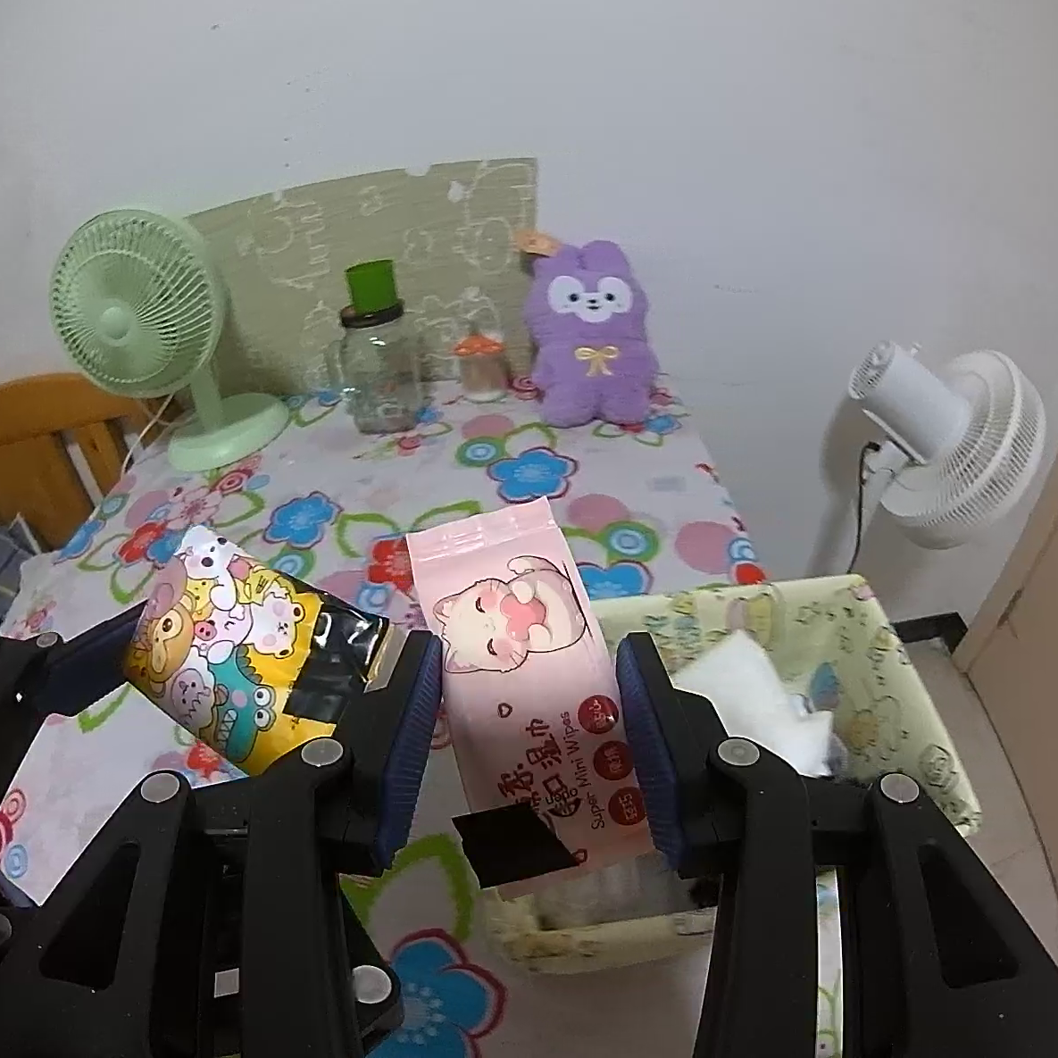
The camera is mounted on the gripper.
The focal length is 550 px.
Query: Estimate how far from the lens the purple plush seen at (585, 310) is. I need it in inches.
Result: 22.0
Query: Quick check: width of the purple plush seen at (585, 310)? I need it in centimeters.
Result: 12.1
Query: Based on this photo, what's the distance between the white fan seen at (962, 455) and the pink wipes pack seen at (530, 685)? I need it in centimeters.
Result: 66.8
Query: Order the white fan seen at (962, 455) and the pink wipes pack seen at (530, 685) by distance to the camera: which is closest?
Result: pink wipes pack
